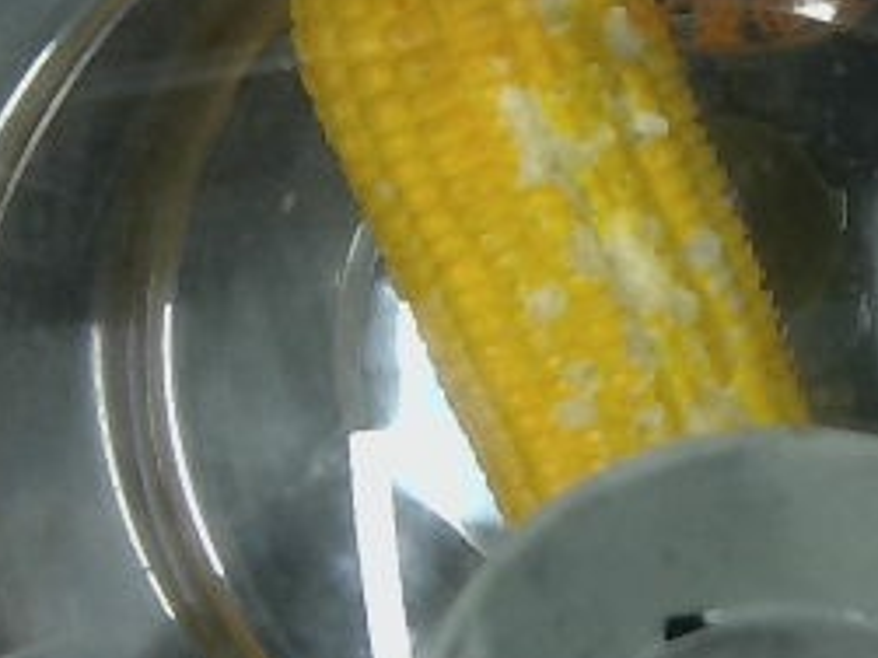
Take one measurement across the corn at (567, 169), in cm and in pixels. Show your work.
True size ≈ 5.0 cm
Opposite edges: (374, 244), (701, 118)
Size in the image = √((701 - 374)² + (244 - 118)²) = 350 px
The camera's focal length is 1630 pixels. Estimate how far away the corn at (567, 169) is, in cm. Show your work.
Depth = focal length × true size / size in the image = 1630 × 5.0 / 350 = 23.3 cm
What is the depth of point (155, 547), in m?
0.26
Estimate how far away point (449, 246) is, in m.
0.22
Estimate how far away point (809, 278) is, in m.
0.28
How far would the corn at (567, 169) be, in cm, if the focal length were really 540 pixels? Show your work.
Depth = focal length × true size / size in the image = 540 × 5.0 / 350 = 7.7 cm
